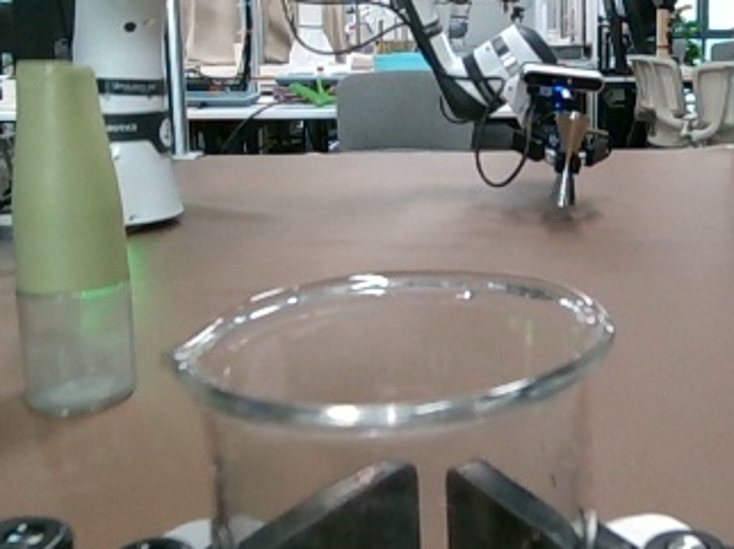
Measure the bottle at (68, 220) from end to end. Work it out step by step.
Real size ≈ 23.6 cm
Edge pixels: (55, 62), (84, 414)
Size in pixels = √((84 - 55)² + (414 - 62)²) = 353 px
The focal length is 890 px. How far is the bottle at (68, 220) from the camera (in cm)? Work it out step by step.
Depth = focal length · real size / size in pixels = 890 · 23.6 / 353 = 59.5 cm
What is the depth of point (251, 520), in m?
0.100
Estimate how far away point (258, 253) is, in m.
1.007
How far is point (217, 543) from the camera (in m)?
0.104
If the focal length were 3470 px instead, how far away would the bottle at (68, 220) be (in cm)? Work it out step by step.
Depth = focal length · real size / size in pixels = 3470 · 23.6 / 353 = 232.0 cm
